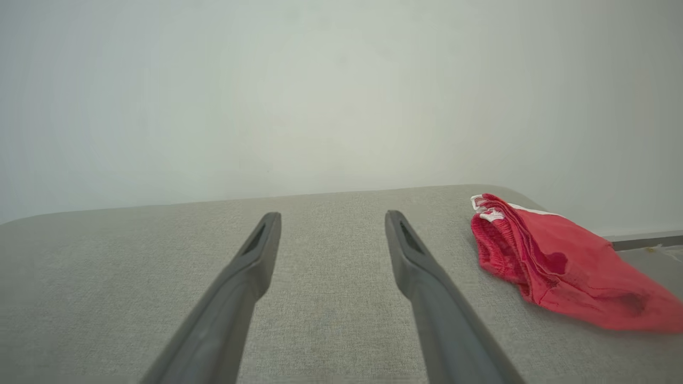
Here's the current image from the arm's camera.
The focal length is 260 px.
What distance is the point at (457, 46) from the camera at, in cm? That's 54.7 cm.
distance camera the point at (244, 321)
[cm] Close to 7.3 cm.
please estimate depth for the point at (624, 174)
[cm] Maybe 67.5 cm.
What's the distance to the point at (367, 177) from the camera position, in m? Its depth is about 0.667 m.
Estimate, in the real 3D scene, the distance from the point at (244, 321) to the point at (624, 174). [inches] Straight line: 39.6 in.
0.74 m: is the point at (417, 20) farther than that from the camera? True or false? false
